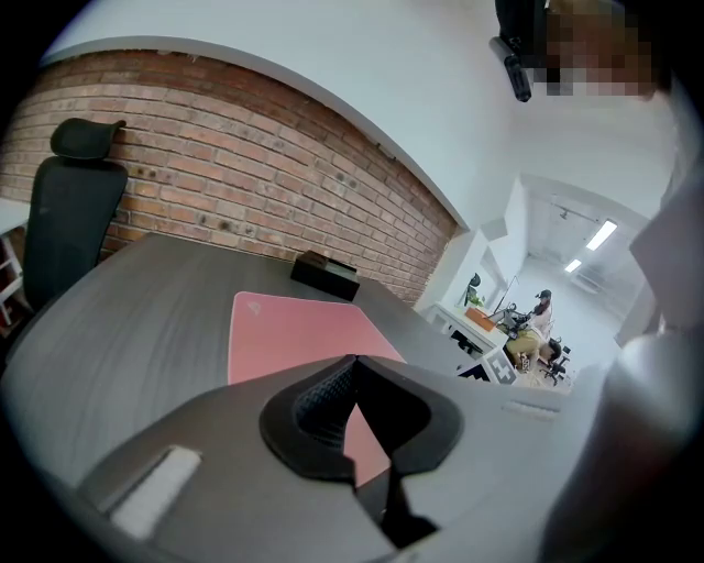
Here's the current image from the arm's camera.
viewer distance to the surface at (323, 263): 67 cm.
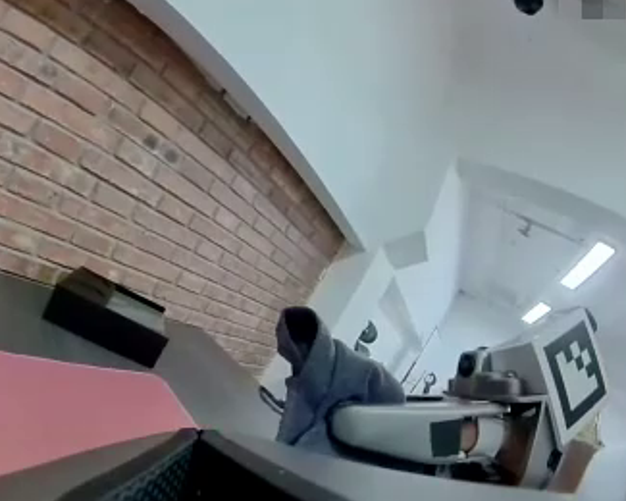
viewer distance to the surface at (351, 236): 145 cm.
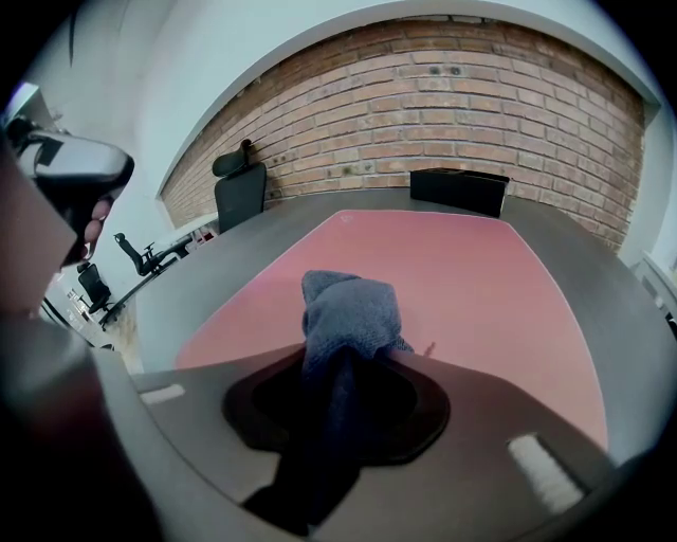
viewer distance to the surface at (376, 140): 52 cm.
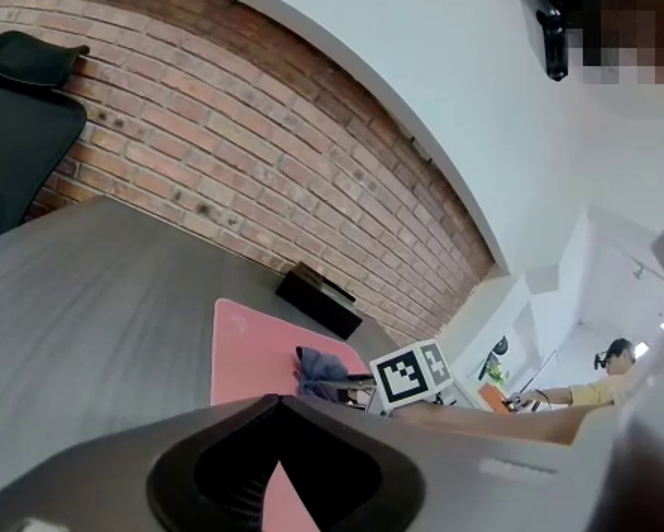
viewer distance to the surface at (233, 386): 25 cm.
